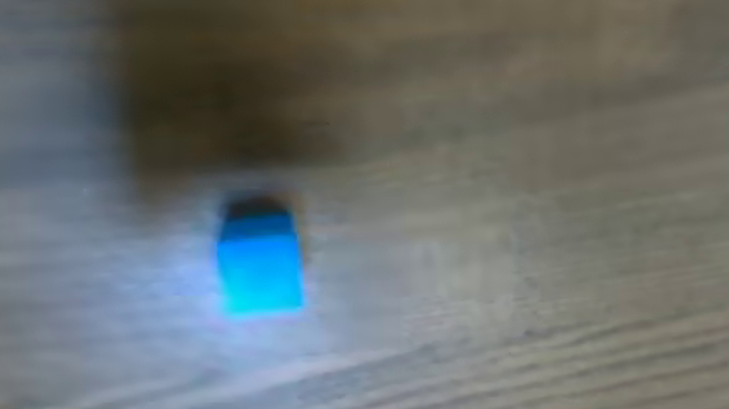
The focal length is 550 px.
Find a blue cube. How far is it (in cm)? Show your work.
Location: (259, 264)
Endpoints: (217, 257), (301, 252)
Span in pixels = sqrt((301 - 217)**2 + (257 - 252)**2) = 84 px
Actual span ~ 2.6 cm
Distance from the camera = focal length * actual span / span in pixels = 550 * 2.6 / 84 = 17.0 cm
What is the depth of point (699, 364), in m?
0.225
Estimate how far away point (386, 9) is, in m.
0.173
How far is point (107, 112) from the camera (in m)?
0.178
